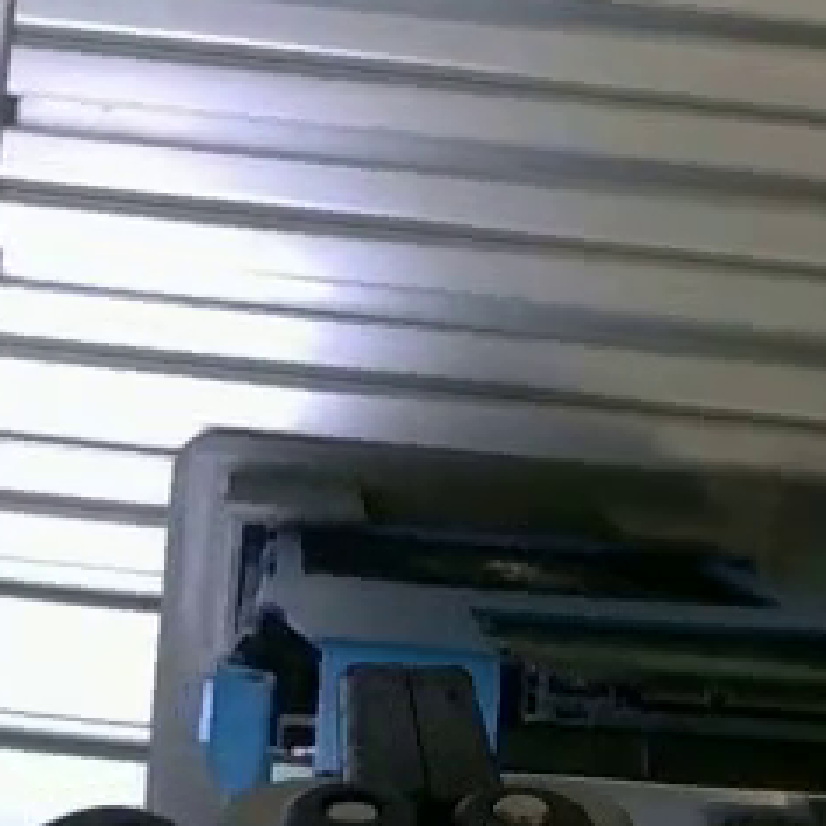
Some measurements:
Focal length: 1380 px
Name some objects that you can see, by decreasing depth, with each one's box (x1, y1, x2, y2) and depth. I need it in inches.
black plastic part: [294, 525, 770, 606], 11.5 in
black plastic part: [231, 606, 322, 718], 8.2 in

